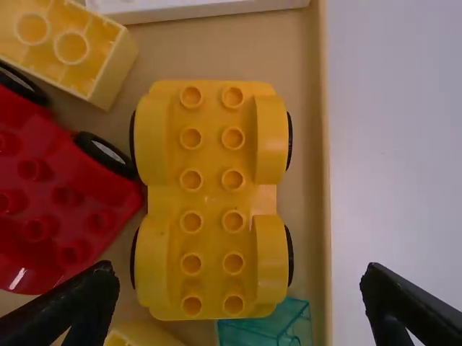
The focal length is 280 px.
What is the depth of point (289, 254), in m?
0.107
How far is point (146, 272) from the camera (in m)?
0.100
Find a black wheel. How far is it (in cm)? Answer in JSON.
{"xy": [18, 83], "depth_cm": 10.6}
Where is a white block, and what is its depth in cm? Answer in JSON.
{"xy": [124, 11], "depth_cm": 11.9}
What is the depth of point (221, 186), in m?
0.110
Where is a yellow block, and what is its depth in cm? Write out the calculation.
Position in the image: (211, 140)
Opposite edges: (211, 81), (211, 318)
Apparent span = 318 - 81 = 237 px
Real span ≈ 9.3 cm
Depth = focal length · real span / apparent span = 280 · 9.3 / 237 = 11.0 cm
